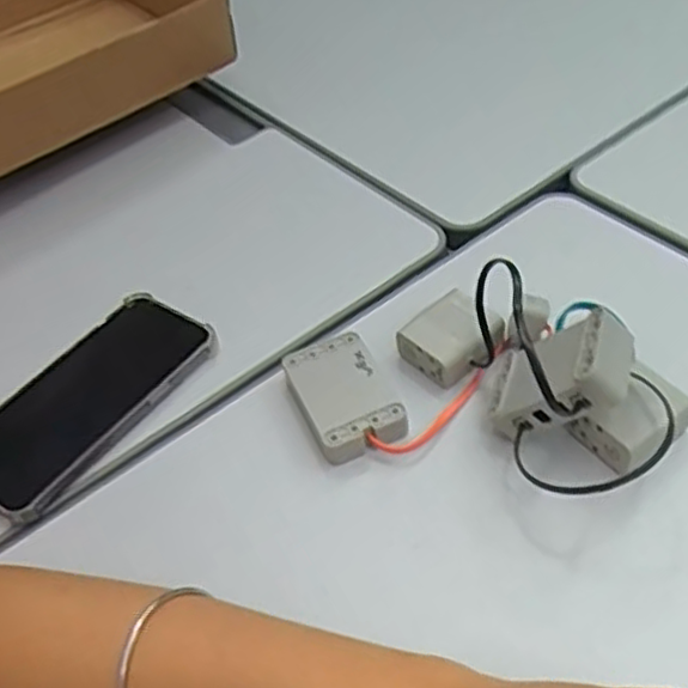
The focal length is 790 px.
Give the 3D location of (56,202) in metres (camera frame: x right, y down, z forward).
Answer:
(-0.238, -0.117, 0.657)

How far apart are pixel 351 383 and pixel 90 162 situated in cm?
37.3

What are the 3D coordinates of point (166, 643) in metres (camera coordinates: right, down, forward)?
(-0.071, 0.120, 0.320)

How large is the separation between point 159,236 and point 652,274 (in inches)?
14.30

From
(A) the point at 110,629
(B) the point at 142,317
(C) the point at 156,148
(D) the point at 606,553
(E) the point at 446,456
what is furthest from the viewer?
(C) the point at 156,148

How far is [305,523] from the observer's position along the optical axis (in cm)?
43.8

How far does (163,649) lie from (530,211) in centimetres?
39.1

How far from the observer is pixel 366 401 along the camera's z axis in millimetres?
446

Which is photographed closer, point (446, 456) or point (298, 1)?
point (446, 456)

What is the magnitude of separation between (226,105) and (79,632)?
0.552m

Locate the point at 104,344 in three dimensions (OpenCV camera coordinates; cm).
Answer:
(-15.6, 0.0, 52.0)

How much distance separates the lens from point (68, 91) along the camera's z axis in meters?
0.602

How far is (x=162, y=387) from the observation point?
1.584 ft

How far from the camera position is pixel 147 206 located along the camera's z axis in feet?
2.037

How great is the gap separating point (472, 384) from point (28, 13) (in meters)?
0.606

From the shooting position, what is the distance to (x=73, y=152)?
673mm

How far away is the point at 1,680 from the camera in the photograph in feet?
1.059

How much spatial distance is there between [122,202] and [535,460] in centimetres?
38.1

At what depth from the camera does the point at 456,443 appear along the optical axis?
448 mm

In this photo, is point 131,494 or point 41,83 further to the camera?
point 41,83

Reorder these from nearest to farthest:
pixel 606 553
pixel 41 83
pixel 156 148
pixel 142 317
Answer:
pixel 606 553 → pixel 142 317 → pixel 41 83 → pixel 156 148

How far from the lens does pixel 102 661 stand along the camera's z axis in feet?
1.051
